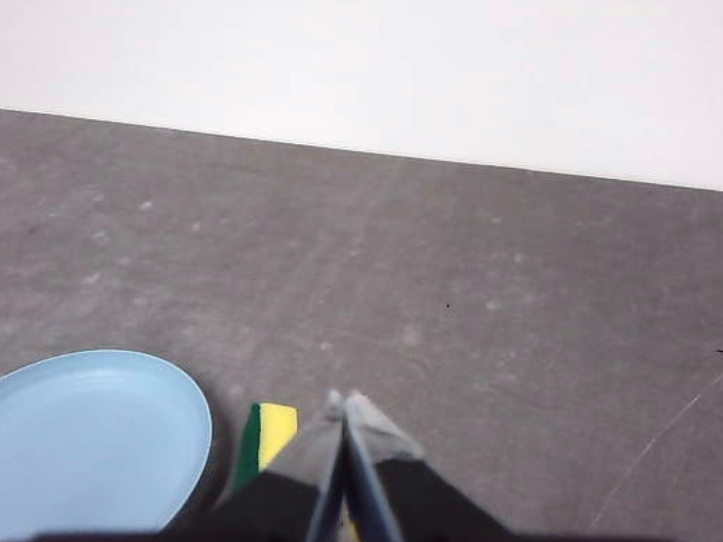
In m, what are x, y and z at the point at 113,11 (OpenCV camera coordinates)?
(-0.325, -0.340, 0.827)

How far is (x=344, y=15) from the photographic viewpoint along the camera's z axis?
0.754 m

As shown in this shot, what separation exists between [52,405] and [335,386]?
8.60 inches

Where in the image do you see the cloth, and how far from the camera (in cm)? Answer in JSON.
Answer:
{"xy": [265, 438], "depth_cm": 37.6}

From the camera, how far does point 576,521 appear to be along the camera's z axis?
1.325 feet

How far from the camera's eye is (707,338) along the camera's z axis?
0.544 metres

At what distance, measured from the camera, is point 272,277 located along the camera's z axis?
2.021 ft

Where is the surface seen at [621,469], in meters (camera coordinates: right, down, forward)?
(0.179, 0.138, 0.436)

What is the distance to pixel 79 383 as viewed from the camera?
19.19 inches

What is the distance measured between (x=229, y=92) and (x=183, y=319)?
1.325 ft

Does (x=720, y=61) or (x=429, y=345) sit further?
(x=720, y=61)

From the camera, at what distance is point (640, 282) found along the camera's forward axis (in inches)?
23.96

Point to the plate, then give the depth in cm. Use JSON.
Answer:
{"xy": [54, 458], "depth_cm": 43.7}

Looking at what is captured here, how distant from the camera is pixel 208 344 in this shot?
53.9 centimetres

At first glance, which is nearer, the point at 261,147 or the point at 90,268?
the point at 90,268

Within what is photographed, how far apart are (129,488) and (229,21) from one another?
0.597 meters

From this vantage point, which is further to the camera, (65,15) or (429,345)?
(65,15)

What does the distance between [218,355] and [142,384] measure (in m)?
0.068

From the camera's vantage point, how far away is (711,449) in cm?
44.9
